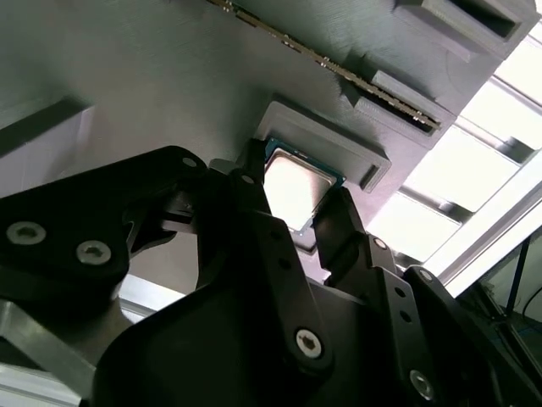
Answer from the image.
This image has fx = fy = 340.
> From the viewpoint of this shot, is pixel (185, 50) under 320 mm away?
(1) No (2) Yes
(2)
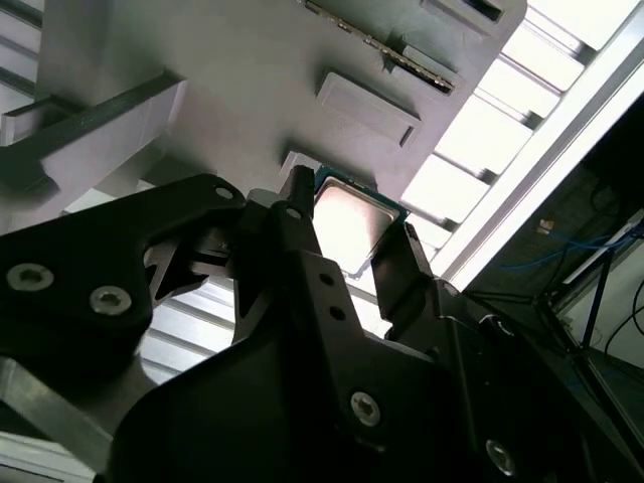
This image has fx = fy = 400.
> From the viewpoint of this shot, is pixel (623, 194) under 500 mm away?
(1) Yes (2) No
(2)
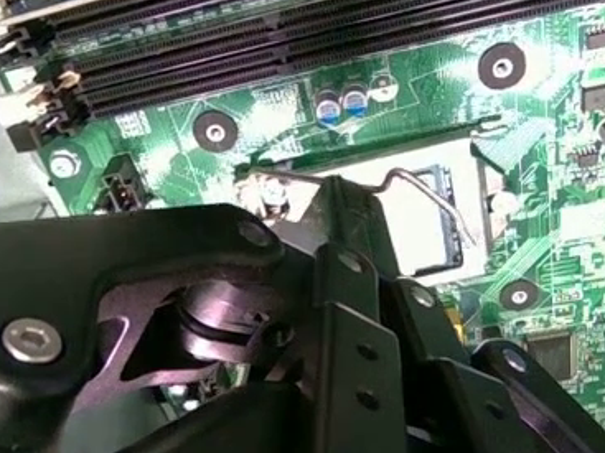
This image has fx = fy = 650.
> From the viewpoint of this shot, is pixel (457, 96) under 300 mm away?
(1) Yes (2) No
(1)
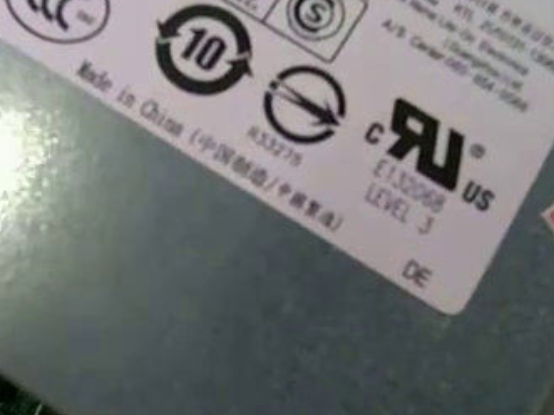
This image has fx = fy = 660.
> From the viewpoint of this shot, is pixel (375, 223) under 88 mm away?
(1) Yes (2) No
(1)
